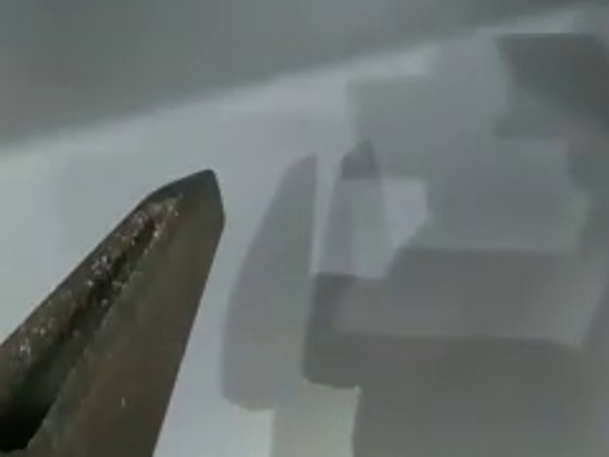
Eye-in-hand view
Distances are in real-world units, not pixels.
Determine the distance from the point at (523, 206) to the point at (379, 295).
4.1 centimeters or so.
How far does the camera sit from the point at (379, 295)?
Depth: 20.0 centimeters.
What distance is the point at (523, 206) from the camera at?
That's 19.6 centimeters.
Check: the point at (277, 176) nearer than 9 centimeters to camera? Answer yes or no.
No
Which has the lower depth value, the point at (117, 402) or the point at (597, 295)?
Should be the point at (117, 402).
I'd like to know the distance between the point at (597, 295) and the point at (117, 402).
It's about 12.6 centimeters.
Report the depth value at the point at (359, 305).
Looks like 20.0 centimeters.
